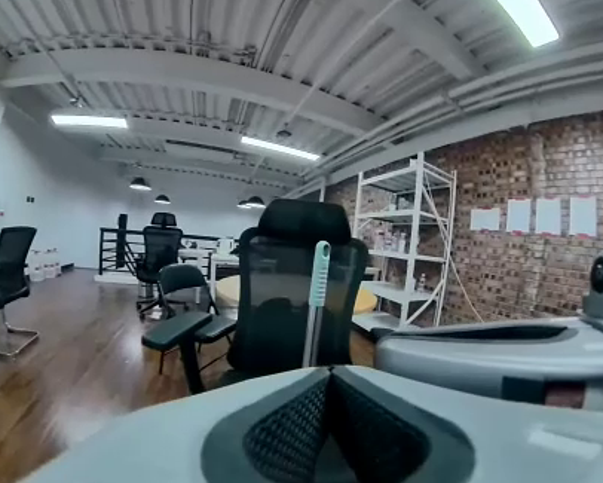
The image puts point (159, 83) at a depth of 2.13 m.
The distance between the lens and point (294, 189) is 5.94 m.
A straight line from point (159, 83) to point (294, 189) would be 4.10 m long.
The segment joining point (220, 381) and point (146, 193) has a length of 5.55 m.
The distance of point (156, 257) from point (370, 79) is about 3.48 m.
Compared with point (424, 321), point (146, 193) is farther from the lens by 2.58 m.
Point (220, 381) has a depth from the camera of 0.69 m.
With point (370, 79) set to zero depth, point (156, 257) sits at 0.56 m.
